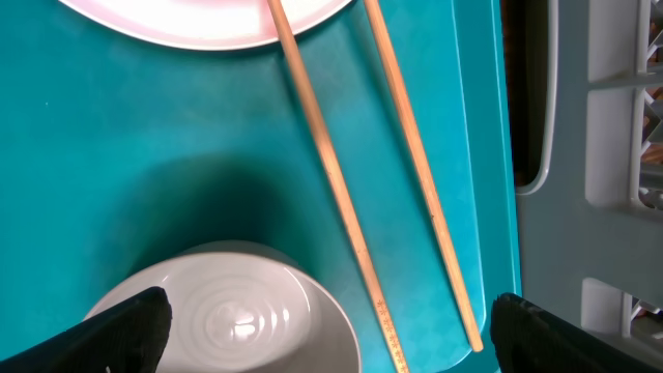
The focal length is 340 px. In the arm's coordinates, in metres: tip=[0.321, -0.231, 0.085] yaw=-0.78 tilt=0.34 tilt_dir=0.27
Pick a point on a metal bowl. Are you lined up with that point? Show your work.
Metal bowl: at (233, 310)
Spot straight below the gripper: (302, 223)
Offset right in the picture ≈ -0.036 m
Offset up in the picture ≈ -0.043 m
Picture right, in the arm's axes = (cos(yaw), sin(yaw)) = (cos(-0.78), sin(-0.78)) = (0.711, -0.703)
Picture up, in the arm's axes = (-sin(yaw), cos(yaw)) = (0.703, 0.711)
Move = offset right * picture right + offset up * picture up = -0.036 * (0.711, -0.703) + (-0.043) * (0.703, 0.711) = (-0.056, -0.005) m
Target = tip + move = (0.321, -0.231) + (-0.056, -0.005) = (0.265, -0.236) m
Length of the move = sqrt((-0.056)^2 + (-0.005)^2) = 0.056 m
Lined up (within 0.02 m)? 0.056 >= 0.02, so no
